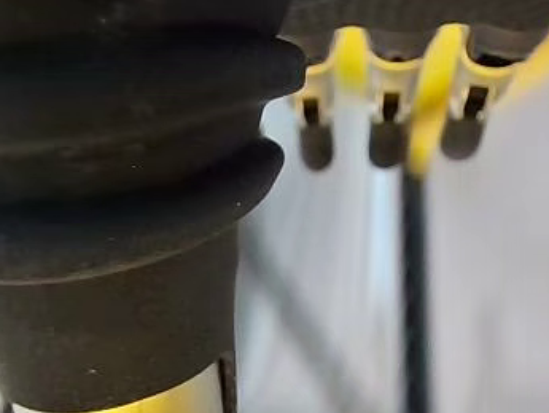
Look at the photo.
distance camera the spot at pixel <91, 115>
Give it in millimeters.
Around 48 millimeters.
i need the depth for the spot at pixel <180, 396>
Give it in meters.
Around 0.077 meters.
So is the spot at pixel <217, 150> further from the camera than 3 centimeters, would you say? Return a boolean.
True
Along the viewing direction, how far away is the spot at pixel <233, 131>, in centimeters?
Around 6.3 centimeters.
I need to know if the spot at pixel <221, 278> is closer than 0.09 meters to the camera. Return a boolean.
True
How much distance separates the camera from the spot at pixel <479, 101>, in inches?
Around 5.4 inches.
